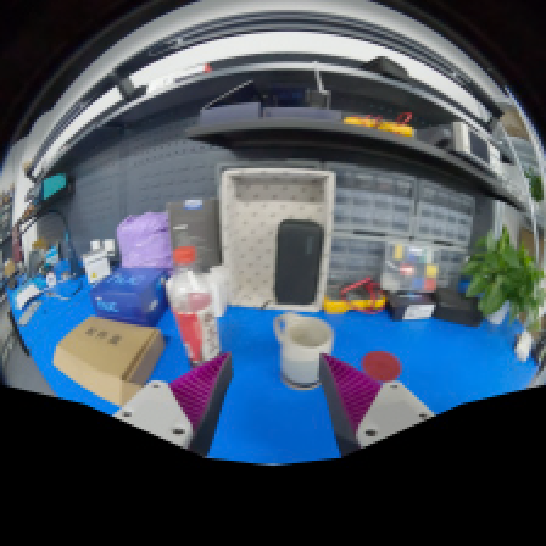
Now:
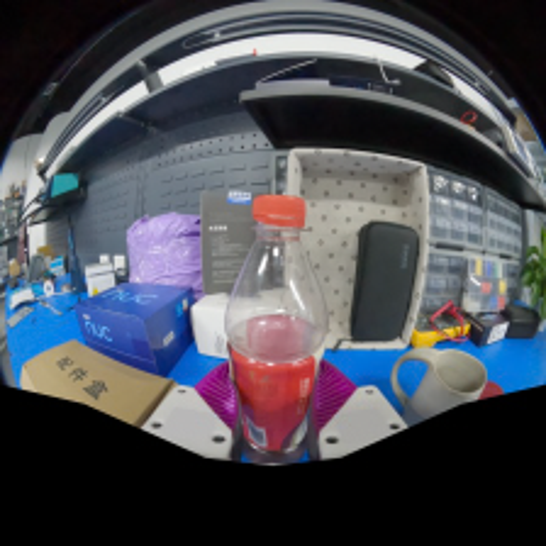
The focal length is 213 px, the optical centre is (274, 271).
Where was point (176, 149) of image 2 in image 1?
[149, 150]
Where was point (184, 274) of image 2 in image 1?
[160, 259]
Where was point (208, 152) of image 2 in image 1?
[175, 152]
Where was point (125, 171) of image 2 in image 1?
[107, 168]
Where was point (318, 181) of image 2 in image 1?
[250, 187]
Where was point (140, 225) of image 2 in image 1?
[126, 224]
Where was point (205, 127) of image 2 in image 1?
[172, 130]
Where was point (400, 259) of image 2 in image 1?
[305, 247]
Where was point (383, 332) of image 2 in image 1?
[300, 298]
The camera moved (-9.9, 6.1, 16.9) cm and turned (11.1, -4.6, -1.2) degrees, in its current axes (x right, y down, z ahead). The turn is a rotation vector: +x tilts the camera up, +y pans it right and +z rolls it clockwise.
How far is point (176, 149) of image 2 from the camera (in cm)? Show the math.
Match in image 1: (149, 150)
Lens distortion: too large to triangulate
Depth: about 60.0 cm
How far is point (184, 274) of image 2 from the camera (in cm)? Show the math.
Match in image 1: (160, 259)
Lens distortion: too large to triangulate
Depth: about 41.0 cm
